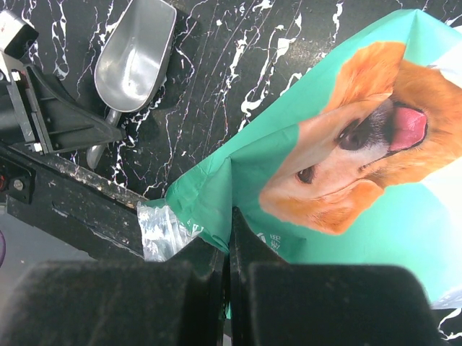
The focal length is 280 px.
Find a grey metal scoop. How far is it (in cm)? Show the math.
Location: (132, 64)
Edges: (105, 46), (164, 76)
Apparent size = √((164 - 105)² + (76 - 46)²) = 66 px
Actual size ≈ 8.2 cm
Depth = focal length × actual size / apparent size = 280 × 8.2 / 66 = 34.8 cm
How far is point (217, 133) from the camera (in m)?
0.364
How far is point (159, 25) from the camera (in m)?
0.341
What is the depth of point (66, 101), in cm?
31.8
